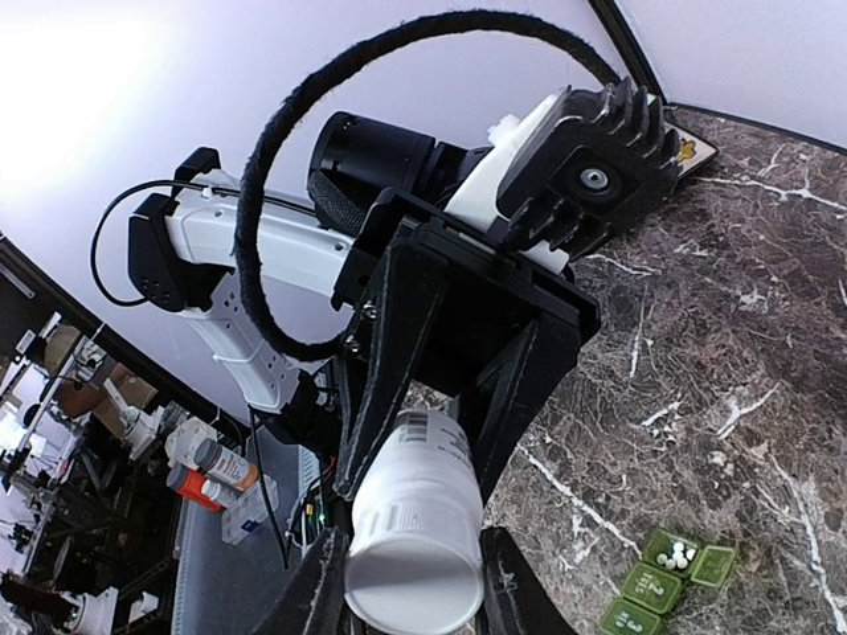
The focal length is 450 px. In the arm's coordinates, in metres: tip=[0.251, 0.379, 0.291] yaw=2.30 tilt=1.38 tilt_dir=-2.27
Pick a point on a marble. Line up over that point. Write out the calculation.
Marble: pixel (695, 423)
Going straight down, the gripper lands at: (412, 548)
Error right in the image ~ 0.082 m
Error up in the image ~ 0.155 m
Image right, in the arm's axes = (cos(yaw), sin(yaw)) = (cos(2.30), sin(2.30)) = (-0.666, 0.746)
Image up, in the arm's axes = (-sin(yaw), cos(yaw)) = (-0.746, -0.666)
Move = error right * image right + error up * image up = 0.082 * (-0.666, 0.746) + 0.155 * (-0.746, -0.666) = (-0.170, -0.042) m
Goal = tip + move = (0.251, 0.379) + (-0.170, -0.042) = (0.081, 0.337) m
Length of the move = sqrt((-0.170)**2 + (-0.042)**2) = 0.175 m
Lined up before moving (within 0.02 m)? 0.175 >= 0.02, so no
